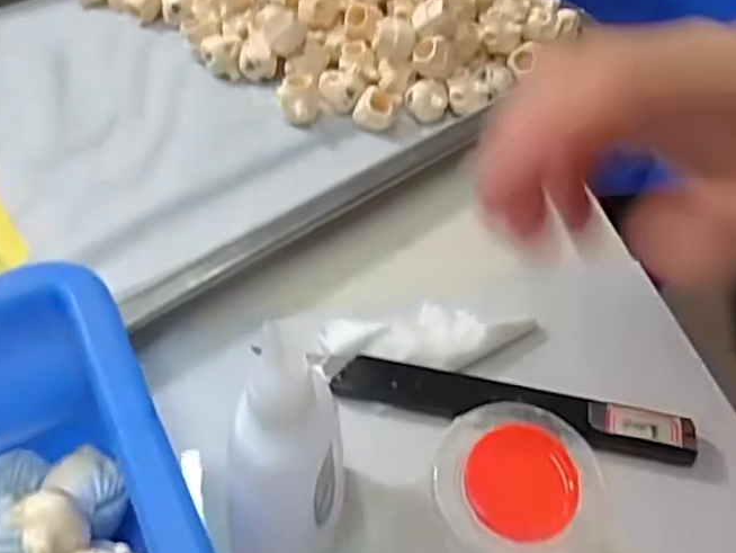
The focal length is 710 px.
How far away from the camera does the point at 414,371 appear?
0.835 ft

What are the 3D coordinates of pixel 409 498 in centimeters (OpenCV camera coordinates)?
(1.3, 6.7, 22.7)

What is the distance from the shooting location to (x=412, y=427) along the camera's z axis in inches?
9.89

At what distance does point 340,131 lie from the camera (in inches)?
13.51

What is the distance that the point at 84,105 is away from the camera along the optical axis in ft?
1.113

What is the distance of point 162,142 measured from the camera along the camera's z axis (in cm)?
32.8

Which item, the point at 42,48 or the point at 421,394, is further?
the point at 42,48

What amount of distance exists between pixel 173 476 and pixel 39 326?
68 millimetres

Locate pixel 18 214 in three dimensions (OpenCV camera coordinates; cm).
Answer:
(-14.8, -2.7, 30.0)

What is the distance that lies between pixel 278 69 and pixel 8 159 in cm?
13.2

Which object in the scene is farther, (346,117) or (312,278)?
(346,117)

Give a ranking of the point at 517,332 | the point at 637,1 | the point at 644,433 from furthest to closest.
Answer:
the point at 637,1, the point at 517,332, the point at 644,433

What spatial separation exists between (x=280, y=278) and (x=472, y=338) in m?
0.080

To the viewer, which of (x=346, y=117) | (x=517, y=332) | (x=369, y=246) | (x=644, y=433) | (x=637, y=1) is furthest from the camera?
(x=637, y=1)

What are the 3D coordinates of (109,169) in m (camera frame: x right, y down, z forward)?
(-0.115, -0.048, 0.315)

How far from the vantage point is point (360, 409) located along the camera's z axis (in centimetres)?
25.3

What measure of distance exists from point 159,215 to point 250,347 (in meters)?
0.082

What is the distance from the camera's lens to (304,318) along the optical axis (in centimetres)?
27.0

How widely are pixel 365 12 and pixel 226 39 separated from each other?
72 millimetres

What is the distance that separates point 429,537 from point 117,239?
0.555 feet

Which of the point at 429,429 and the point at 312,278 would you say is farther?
the point at 312,278

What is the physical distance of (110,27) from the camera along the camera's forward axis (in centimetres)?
39.0

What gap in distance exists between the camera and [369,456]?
24.7 centimetres
